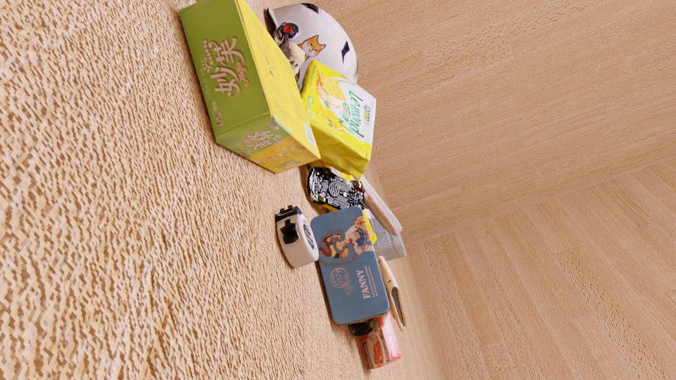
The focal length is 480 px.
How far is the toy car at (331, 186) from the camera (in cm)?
87.8
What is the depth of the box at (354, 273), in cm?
73.4
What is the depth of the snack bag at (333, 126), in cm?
90.3
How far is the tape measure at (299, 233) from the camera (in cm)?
60.5
